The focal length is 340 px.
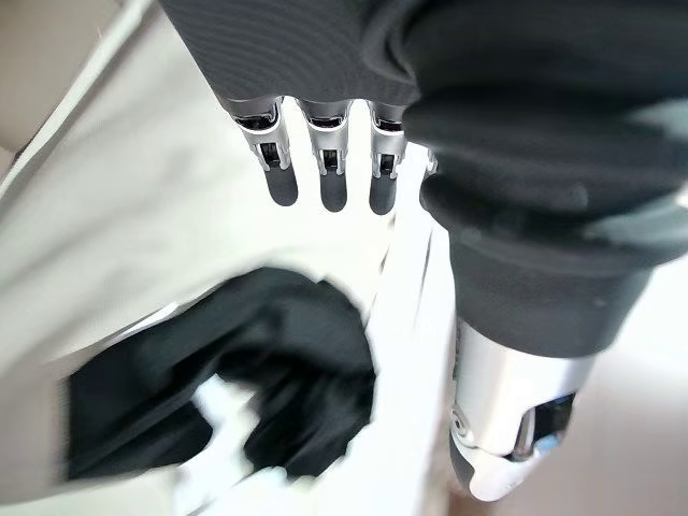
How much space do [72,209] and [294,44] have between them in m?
0.33

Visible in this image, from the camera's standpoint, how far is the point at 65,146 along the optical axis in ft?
1.02

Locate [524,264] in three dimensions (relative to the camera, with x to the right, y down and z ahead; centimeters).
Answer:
(2.8, -0.2, 5.7)

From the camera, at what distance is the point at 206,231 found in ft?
1.07

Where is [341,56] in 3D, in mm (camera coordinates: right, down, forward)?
(-4, -44, 68)

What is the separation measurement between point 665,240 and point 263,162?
145 millimetres

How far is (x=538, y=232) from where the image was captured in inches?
2.08

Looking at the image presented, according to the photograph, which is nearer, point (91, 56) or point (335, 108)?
point (335, 108)

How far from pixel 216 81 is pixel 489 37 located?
0.223 feet

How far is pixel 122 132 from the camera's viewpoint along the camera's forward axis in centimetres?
32.0

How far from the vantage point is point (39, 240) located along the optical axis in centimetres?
28.3

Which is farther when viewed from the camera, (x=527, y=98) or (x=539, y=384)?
(x=539, y=384)

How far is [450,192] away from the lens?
0.205 feet

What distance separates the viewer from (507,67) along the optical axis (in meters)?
0.05

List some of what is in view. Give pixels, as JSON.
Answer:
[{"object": "black garment", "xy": [235, 375]}]

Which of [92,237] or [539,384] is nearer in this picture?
[539,384]

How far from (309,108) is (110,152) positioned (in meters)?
0.29

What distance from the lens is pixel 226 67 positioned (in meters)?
0.08
